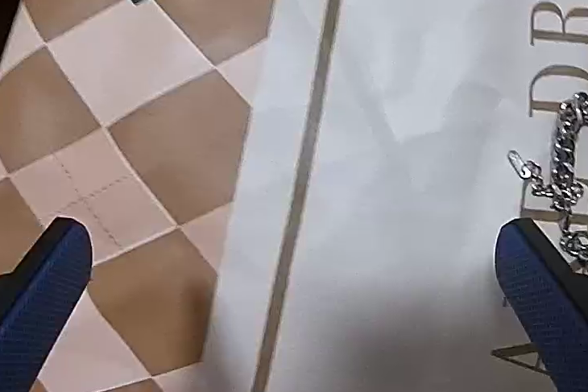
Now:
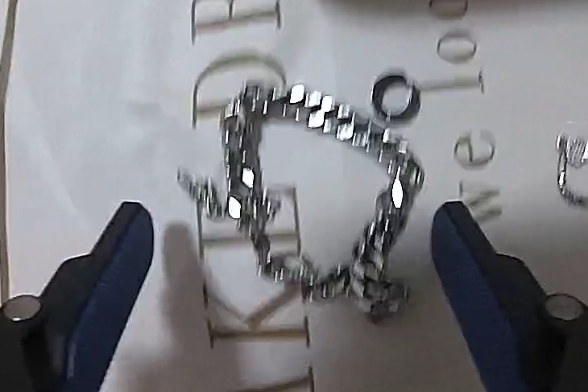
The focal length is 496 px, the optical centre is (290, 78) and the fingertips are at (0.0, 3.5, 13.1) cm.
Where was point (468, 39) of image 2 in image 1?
out of view
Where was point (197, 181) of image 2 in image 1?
[527, 163]
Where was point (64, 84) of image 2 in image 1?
[406, 51]
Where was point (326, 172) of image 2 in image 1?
out of view
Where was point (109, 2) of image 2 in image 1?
out of view
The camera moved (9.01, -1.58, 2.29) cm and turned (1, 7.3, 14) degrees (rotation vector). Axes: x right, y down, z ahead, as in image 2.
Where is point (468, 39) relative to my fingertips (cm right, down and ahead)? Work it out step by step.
Match in image 1: out of view, so can't triangulate
Estimated depth ≈ 13.6 cm
Right of the camera ≈ 5.1 cm
Down from the camera ≈ -1.1 cm
Offset = (right, down, depth) - fingertips = (5.1, -1.1, 13.6) - (0.0, 3.5, 13.1) = (5.1, -4.6, 0.5) cm
Between the fingers? no
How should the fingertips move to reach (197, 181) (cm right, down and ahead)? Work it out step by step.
Match in image 1: (527, 163)
Lens distortion: too large to triangulate
Estimated depth ≈ 13.7 cm
Right of the camera = (x - centre x) · depth / focal length = (197 - 290) · 13.7 / 496 = -2.6 cm
Down from the camera = (y - centre y) · depth / focal length = (181 - 78) · 13.7 / 496 = 2.8 cm
Offset = (right, down, depth) - fingertips = (-2.6, 2.8, 13.7) - (0.0, 3.5, 13.1) = (-2.6, -0.7, 0.6) cm
Between the fingers? maybe
